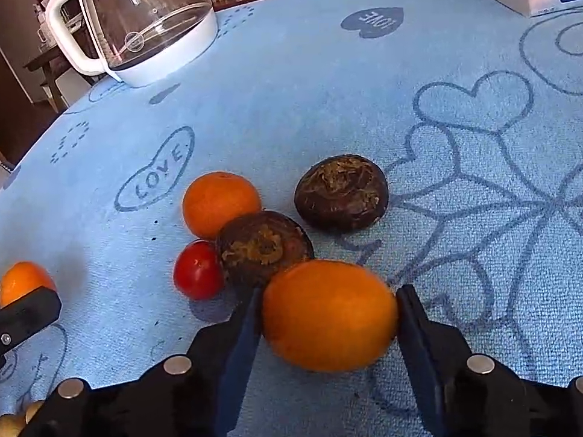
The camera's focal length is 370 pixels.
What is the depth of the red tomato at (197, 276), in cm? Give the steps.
Actual size: about 2.7 cm
Edge pixels: (188, 244), (204, 300)
Apparent size = sqrt((204 - 188)^2 + (300 - 244)^2) = 58 px
Depth = focal length * actual size / apparent size = 370 * 2.7 / 58 = 17.2 cm
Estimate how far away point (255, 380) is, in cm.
13.5
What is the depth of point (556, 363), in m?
0.104
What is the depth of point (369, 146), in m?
0.205
